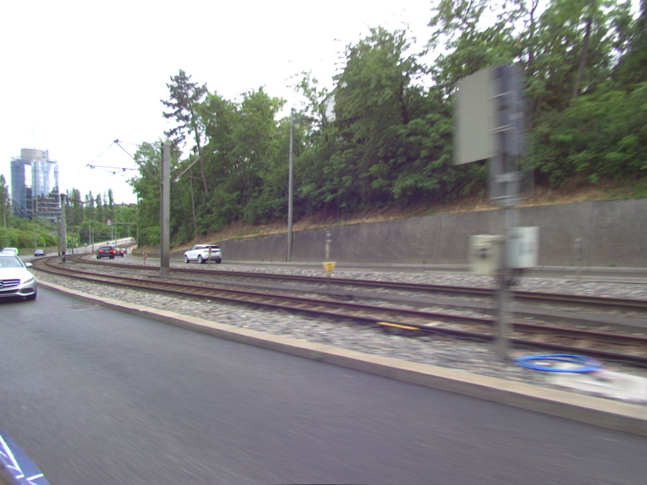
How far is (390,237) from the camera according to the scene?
25.6 meters

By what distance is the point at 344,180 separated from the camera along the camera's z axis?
1149 inches

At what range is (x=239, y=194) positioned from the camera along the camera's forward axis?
146ft

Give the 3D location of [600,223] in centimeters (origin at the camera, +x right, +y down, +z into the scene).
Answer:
(1257, -85, 1837)

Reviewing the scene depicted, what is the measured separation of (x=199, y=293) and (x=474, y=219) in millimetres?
15276

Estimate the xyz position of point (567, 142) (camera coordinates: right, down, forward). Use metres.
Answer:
(12.44, -4.98, 20.62)

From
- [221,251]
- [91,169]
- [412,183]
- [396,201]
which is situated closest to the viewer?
[91,169]

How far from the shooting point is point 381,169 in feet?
87.7

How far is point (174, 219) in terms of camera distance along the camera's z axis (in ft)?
178

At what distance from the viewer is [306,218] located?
111 feet

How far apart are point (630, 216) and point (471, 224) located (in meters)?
6.97

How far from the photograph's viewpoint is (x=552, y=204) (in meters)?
19.7

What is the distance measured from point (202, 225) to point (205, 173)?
6480 mm

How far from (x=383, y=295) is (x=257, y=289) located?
4.88m

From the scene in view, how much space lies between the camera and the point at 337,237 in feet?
94.0

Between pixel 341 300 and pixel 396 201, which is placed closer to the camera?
pixel 341 300

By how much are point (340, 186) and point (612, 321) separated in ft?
79.3

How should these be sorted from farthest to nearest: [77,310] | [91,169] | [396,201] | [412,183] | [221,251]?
[221,251]
[396,201]
[412,183]
[91,169]
[77,310]

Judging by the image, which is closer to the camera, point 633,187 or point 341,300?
point 341,300

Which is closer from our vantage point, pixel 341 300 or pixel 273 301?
pixel 341 300

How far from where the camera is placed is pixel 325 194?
34424 millimetres

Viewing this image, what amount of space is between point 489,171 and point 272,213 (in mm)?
19884

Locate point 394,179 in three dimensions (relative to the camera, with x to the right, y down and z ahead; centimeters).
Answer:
(482, -415, 2730)
